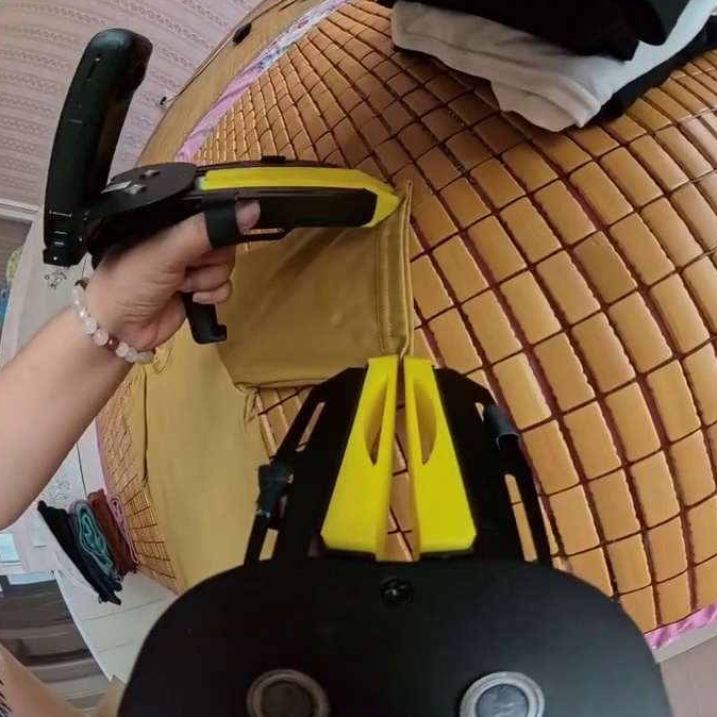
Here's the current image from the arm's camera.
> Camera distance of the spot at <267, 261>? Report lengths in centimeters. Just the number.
27.7
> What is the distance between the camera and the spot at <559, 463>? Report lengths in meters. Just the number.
0.129
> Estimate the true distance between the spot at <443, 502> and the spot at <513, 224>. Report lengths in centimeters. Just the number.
15.9
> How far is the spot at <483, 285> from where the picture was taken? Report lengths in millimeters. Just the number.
160
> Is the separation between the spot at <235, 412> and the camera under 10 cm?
Nope
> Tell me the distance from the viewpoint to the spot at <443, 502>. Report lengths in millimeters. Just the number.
63
